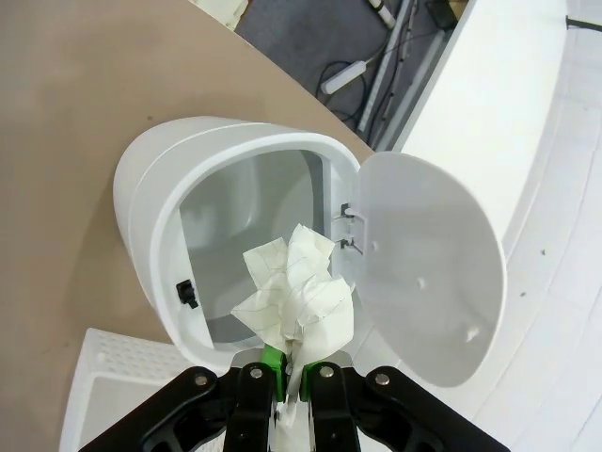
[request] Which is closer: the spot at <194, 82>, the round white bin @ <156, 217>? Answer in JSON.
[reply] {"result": "round white bin @ <156, 217>"}
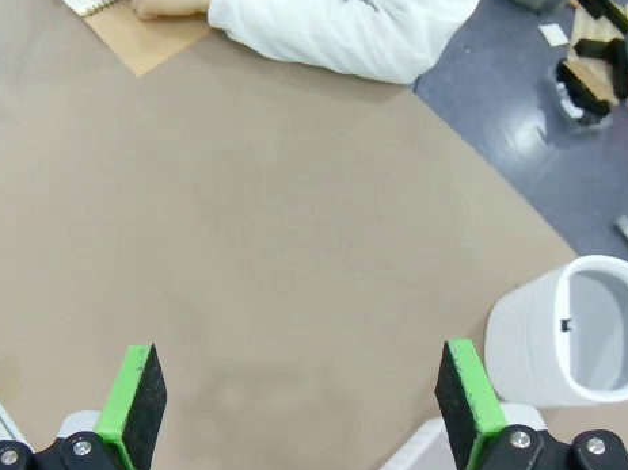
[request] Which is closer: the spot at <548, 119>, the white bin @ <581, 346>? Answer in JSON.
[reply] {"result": "white bin @ <581, 346>"}
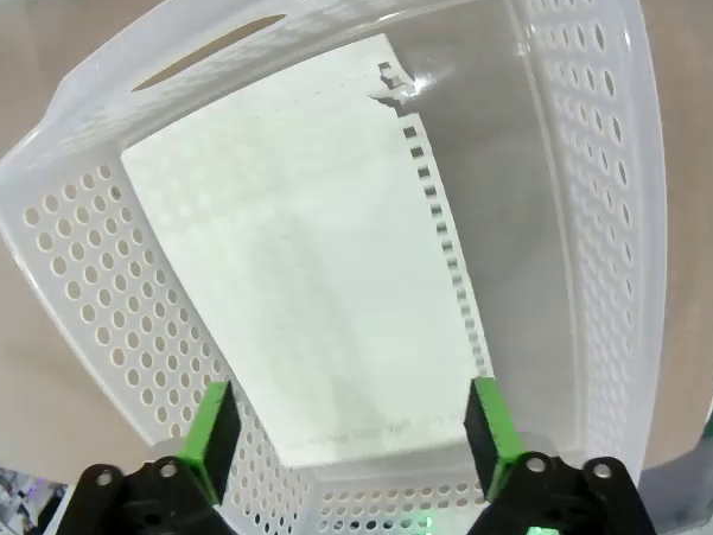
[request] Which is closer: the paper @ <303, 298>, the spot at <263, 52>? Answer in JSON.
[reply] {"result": "spot at <263, 52>"}
